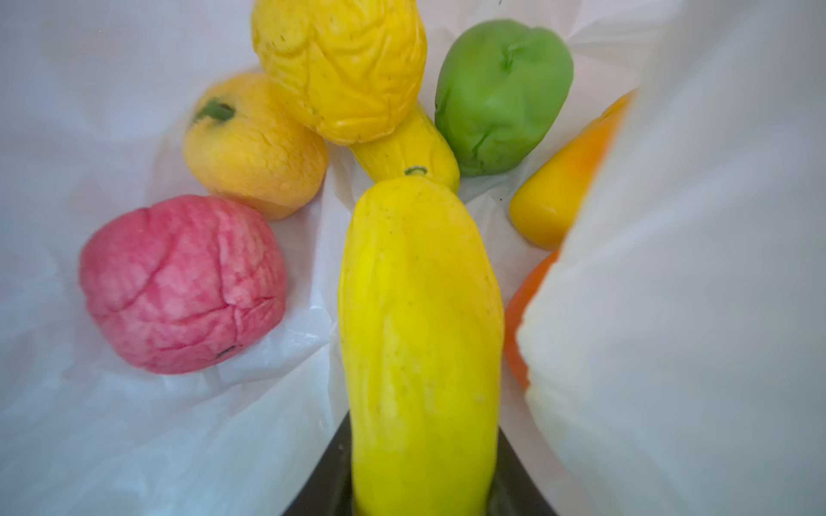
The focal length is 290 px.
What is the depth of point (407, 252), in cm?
6.8
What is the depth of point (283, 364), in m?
0.145
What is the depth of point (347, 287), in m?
0.073
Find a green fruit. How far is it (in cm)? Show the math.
Position in the image: (500, 94)
Opposite edges: (438, 77), (555, 120)
Apparent size = sqrt((555 - 438)^2 + (120 - 77)^2) = 125 px
True size: about 6.2 cm
Distance = focal length * true size / apparent size = 290 * 6.2 / 125 = 14.4 cm
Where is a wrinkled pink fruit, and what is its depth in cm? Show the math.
Position in the image: (183, 285)
Opposite edges: (155, 204), (214, 364)
Apparent size = sqrt((214 - 155)^2 + (364 - 204)^2) = 171 px
True size: about 6.2 cm
Distance = focal length * true size / apparent size = 290 * 6.2 / 171 = 10.5 cm
